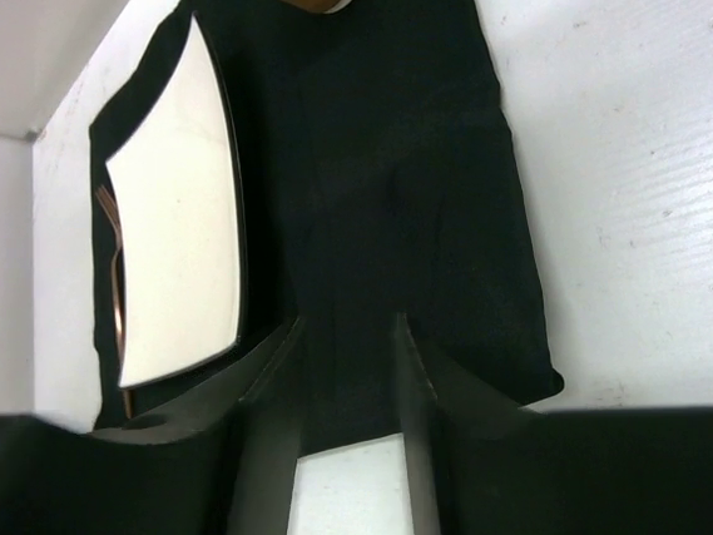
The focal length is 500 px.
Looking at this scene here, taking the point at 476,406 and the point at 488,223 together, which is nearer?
the point at 476,406

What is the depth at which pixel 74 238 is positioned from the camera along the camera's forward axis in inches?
23.41

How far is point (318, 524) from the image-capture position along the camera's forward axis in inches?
10.99

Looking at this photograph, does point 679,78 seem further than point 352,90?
No

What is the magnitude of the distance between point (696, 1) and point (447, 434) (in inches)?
7.14

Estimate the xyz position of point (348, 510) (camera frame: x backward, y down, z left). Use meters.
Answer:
(-0.263, 0.129, 0.004)

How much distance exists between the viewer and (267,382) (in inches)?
3.66

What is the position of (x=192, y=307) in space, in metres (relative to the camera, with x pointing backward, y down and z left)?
(-0.328, 0.026, 0.108)

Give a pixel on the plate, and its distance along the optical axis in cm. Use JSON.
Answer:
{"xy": [181, 246], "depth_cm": 34.9}

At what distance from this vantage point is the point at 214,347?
0.955 ft

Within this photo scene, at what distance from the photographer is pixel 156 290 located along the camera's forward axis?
37.9 centimetres

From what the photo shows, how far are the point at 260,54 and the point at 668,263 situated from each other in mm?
272

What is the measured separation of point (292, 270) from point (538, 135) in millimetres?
153

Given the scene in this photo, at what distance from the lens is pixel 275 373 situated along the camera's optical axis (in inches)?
3.89

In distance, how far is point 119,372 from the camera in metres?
0.42

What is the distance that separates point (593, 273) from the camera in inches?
7.14

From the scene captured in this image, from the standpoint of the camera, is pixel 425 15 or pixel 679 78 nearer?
pixel 679 78

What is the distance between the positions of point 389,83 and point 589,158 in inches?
4.28
